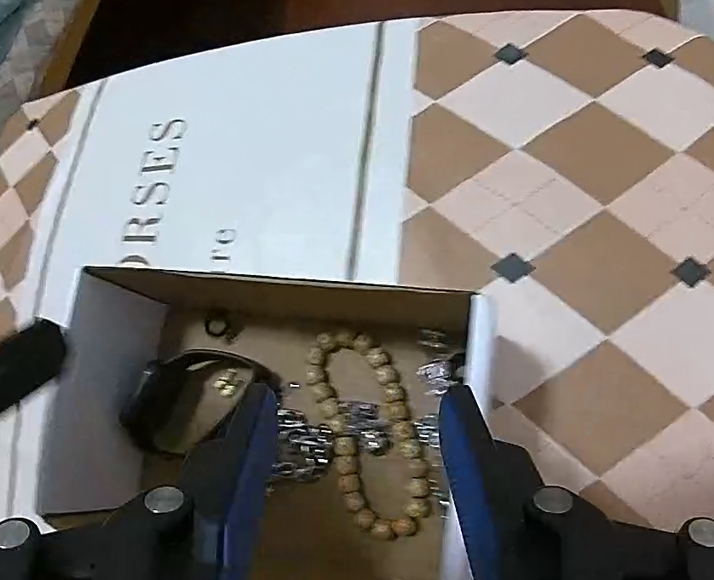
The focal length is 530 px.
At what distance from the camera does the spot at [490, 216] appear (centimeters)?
23.8 centimeters
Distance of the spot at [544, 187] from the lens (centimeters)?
23.3 centimeters
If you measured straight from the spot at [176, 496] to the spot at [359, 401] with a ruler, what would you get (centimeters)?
15.6 centimeters
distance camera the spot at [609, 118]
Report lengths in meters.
0.230 meters
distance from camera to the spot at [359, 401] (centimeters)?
23.2 centimeters
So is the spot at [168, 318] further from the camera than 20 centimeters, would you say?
yes
